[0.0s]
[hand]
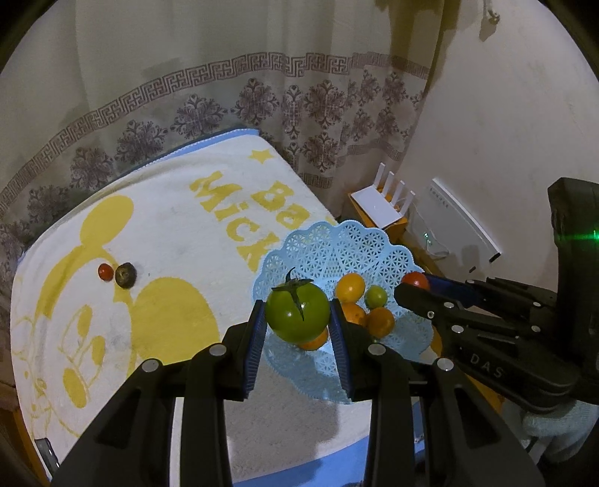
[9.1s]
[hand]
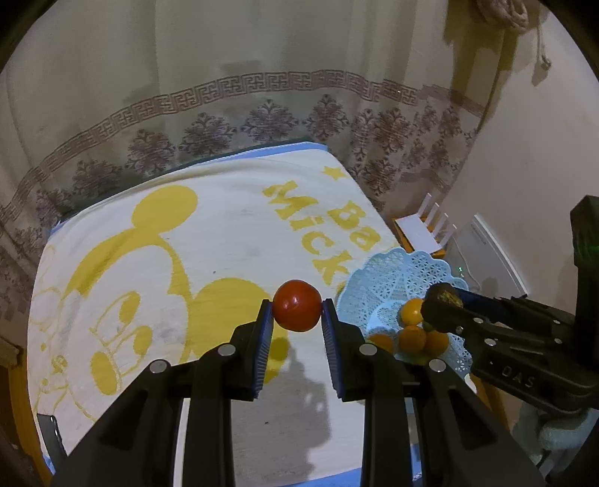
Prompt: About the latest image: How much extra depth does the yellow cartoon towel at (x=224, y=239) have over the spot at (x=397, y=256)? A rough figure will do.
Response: 0.07 m

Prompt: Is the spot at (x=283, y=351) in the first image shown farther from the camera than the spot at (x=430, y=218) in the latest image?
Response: Nope

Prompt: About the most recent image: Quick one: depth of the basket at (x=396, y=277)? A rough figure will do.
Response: 0.31 m

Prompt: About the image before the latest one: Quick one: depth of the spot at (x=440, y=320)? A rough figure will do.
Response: 0.11 m

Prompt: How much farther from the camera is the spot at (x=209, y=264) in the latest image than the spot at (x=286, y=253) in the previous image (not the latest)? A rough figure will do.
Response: 0.06 m

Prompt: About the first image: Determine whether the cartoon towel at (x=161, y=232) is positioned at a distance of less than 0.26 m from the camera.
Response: Nope

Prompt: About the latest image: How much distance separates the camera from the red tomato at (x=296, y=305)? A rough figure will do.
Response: 0.11 m

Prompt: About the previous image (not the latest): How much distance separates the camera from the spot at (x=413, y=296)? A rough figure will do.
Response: 0.14 m

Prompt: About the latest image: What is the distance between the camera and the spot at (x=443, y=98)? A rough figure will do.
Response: 0.57 m

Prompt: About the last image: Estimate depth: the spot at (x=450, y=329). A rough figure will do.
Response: 0.12 m

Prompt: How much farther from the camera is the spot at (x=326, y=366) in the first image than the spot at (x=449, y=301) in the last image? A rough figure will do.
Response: 0.09 m

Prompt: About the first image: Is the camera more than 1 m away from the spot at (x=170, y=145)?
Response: Nope

